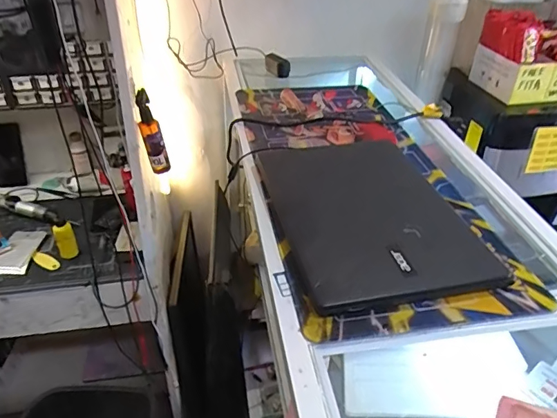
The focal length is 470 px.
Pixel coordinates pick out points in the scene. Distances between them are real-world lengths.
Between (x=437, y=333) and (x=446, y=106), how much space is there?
83.2cm

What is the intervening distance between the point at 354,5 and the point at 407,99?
0.277m

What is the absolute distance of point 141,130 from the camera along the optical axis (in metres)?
0.851

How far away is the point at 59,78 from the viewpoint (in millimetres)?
940

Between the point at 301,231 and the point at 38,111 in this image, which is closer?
the point at 301,231

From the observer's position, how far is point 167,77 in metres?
1.180

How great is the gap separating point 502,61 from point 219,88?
2.276 feet

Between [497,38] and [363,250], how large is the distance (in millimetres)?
771

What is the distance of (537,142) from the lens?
106.5 cm

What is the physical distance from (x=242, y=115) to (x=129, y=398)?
2.332 feet

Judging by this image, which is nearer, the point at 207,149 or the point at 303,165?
the point at 303,165

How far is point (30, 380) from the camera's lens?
1.460m

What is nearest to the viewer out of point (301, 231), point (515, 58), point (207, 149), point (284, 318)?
point (284, 318)

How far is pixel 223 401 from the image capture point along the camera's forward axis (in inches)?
53.13

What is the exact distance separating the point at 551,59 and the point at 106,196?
107.6cm

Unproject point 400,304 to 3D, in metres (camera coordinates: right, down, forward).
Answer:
(0.136, 0.107, 0.522)

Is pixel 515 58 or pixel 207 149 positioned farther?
pixel 207 149

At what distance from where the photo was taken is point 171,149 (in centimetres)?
132.5

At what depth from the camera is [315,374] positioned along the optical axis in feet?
1.510

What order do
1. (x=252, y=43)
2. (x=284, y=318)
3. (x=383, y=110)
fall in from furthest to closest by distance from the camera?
1. (x=252, y=43)
2. (x=383, y=110)
3. (x=284, y=318)

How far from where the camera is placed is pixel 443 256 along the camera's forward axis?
56.7 centimetres

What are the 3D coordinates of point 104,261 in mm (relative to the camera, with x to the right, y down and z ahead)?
(-359, 108, 970)

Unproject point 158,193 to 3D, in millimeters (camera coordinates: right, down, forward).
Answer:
(-319, -41, 1247)
